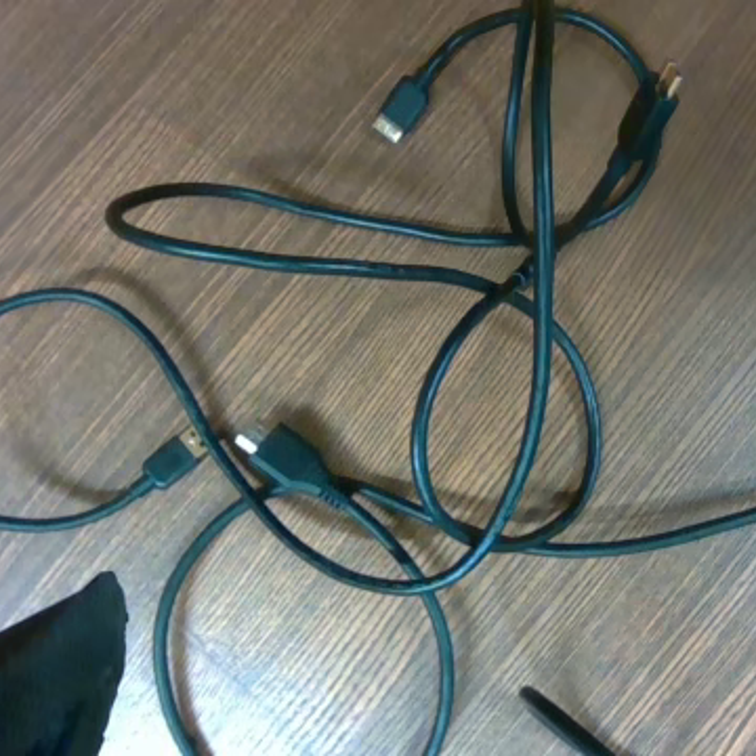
Operator: Which way in the onboard image, up or down, gets the tool pointing at the small plug near (404, 108)?
Robot: up
Operator: If the hand keeps moving straight where it points, how far until the fingertips are level with the smaller plug near (175, 458), in metres? Leave out the unit.
Robot: 0.175
Operator: Would the small plug near (404, 108) remain out ahead of the end effector after it moves 0.1 m forward? Reply YES or NO.
Robot: YES
Operator: gripper has to go left to reach the smaller plug near (175, 458)? Reply YES or NO.
Robot: YES
Operator: For alignment with the small plug near (404, 108), is a rightward move of the end effector required? Reply YES or NO.
Robot: NO
